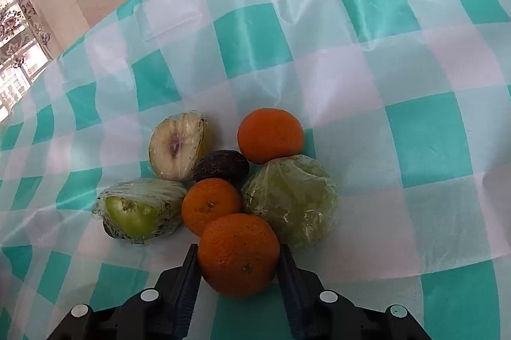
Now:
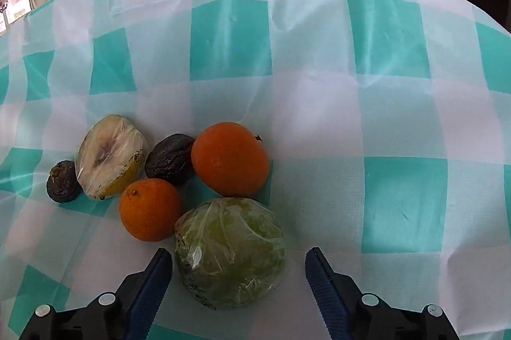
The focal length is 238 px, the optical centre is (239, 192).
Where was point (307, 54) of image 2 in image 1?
[316, 37]
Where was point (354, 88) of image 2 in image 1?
[361, 54]
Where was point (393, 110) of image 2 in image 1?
[397, 64]
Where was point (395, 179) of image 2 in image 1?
[415, 118]
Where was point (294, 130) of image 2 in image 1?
[322, 100]
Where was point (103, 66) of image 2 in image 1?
[146, 85]
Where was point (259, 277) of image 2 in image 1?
[320, 210]
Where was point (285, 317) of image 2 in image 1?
[349, 252]
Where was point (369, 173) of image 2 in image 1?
[392, 119]
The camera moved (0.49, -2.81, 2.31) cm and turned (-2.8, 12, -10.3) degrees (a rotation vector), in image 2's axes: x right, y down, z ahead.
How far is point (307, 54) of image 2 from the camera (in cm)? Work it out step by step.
In image 1: (316, 37)
Lens distortion: too large to triangulate
Depth by eye ≈ 13.2 cm
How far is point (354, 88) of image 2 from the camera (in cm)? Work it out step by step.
In image 1: (361, 54)
Lens distortion: too large to triangulate
Depth by eye ≈ 12.9 cm
